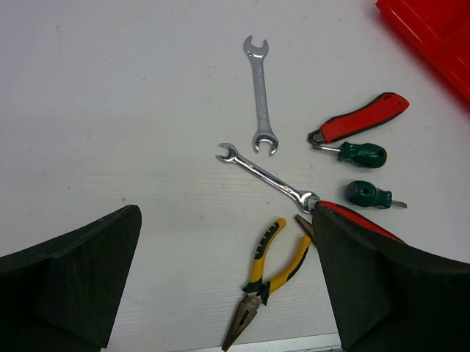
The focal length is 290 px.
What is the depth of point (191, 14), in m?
0.388
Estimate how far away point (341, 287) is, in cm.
10.9
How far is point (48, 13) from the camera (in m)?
0.351
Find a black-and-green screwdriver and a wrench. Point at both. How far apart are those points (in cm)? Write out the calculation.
Black-and-green screwdriver: pixel (361, 193), depth: about 35.2 cm
Wrench: pixel (301, 197), depth: about 36.6 cm
Difference across the image: about 7.2 cm
Depth difference = 36.6 - 35.2 = 1.4 cm
Total distance = sqrt(difference across the image^2 + depth difference^2) = sqrt(7.2^2 + 1.4^2) = 7.3 cm
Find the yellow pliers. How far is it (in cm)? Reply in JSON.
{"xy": [258, 291], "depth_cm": 33.0}
